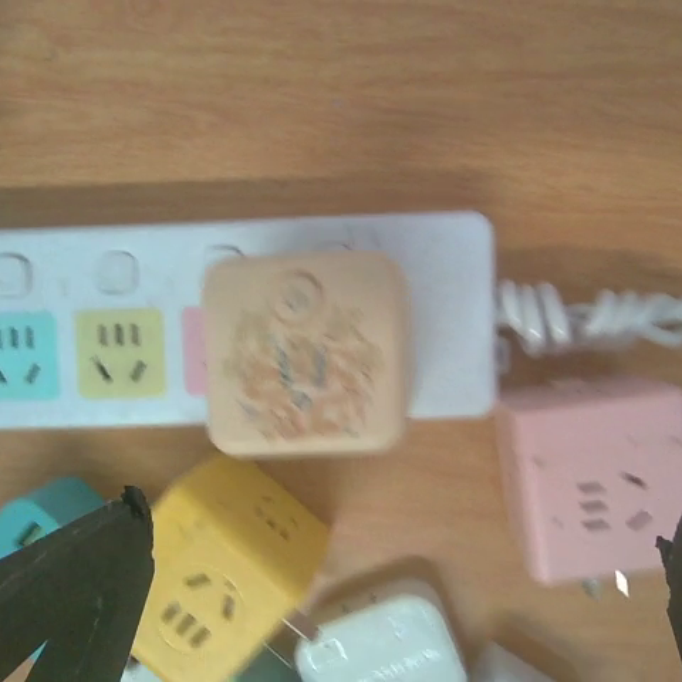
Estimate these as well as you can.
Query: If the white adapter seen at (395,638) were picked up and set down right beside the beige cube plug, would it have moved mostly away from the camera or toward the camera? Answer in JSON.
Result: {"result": "toward the camera"}
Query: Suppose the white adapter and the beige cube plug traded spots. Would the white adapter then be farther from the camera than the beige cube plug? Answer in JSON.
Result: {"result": "no"}
